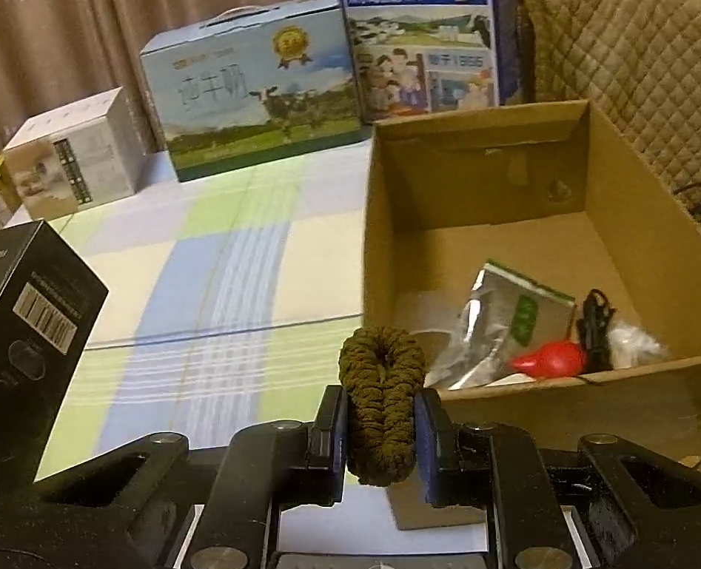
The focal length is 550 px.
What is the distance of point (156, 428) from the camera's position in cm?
42.8

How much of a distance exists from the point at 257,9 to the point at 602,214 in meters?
0.528

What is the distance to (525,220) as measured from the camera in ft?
1.815

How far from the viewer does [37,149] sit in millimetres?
691

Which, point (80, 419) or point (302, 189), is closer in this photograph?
point (80, 419)

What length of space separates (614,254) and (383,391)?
0.411m

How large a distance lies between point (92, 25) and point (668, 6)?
1.534 m

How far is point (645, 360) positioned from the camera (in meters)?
0.296

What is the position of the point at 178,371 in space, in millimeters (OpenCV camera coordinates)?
(-155, 78, 478)

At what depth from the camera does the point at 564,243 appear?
51.7 centimetres

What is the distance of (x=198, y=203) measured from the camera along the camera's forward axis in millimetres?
713

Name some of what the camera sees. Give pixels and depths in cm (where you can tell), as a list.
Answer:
- cardboard box (664, 200): 34.0 cm
- braided rope (380, 404)

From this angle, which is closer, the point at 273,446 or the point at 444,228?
the point at 273,446

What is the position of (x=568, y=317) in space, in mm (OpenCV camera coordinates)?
(177, 28, 429)

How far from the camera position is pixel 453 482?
90 mm

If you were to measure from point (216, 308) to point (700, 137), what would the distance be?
2.687 feet

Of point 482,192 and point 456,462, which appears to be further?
point 482,192

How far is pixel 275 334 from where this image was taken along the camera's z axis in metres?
0.495
